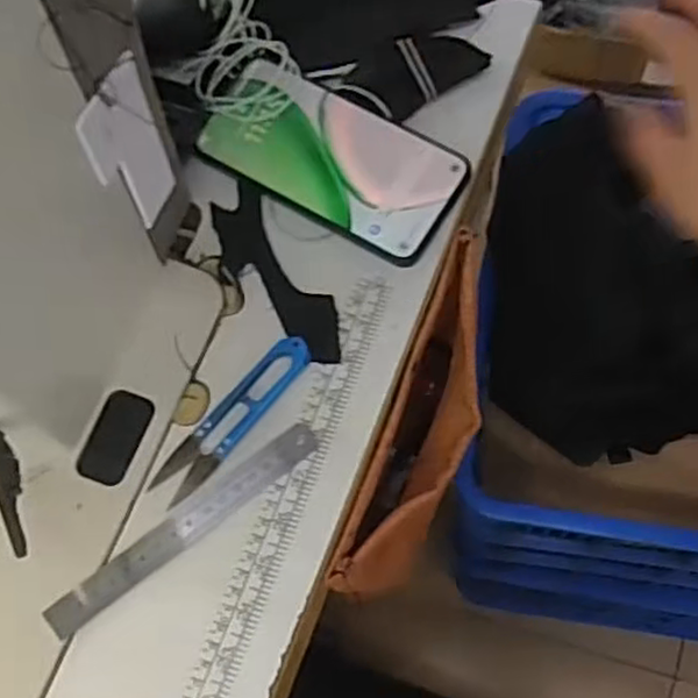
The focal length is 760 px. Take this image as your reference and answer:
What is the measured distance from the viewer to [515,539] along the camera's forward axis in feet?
2.211

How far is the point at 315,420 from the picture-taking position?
43.2cm

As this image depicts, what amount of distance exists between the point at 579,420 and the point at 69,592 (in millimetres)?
363

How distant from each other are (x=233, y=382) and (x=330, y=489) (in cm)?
8.7

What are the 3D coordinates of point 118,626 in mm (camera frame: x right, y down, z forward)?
(-122, 148, 395)

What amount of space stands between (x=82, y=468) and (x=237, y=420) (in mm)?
89

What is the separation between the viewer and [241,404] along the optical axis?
435 mm

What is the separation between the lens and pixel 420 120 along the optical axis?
1.640 feet

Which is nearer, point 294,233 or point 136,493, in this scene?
point 136,493

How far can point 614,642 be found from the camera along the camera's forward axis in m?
1.049

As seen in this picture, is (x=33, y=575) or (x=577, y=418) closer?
(x=33, y=575)

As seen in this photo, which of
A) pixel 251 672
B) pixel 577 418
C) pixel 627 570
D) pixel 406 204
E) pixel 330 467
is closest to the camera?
pixel 251 672

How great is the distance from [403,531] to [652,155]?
0.243m

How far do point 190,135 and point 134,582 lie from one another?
0.272 m

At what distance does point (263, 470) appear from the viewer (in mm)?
422

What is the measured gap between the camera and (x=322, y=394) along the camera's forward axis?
437 millimetres

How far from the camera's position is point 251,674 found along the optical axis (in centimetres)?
37.7

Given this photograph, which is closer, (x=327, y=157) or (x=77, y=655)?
(x=77, y=655)

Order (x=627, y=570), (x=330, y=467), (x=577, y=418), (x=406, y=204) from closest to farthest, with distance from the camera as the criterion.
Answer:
(x=330, y=467) → (x=406, y=204) → (x=577, y=418) → (x=627, y=570)

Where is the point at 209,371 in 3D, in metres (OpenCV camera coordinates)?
(-0.080, 0.016, 0.451)

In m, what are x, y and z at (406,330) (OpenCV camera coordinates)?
(0.034, -0.008, 0.447)

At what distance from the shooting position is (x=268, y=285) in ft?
1.537

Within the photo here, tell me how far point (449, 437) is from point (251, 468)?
0.132 metres
